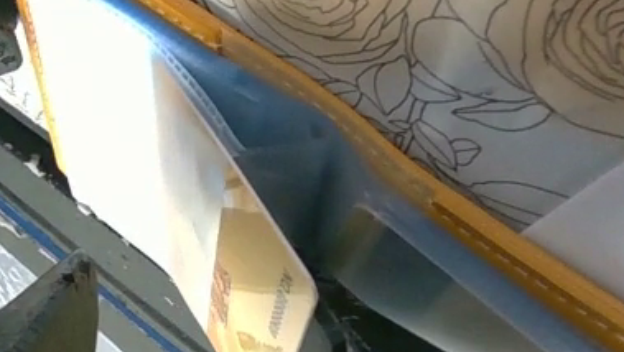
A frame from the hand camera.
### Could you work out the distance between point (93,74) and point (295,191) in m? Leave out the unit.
0.057

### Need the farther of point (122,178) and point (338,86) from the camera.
point (122,178)

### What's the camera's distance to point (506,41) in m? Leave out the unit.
0.092

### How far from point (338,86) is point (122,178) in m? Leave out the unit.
0.073

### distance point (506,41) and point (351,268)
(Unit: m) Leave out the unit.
0.051

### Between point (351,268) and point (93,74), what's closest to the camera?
point (351,268)

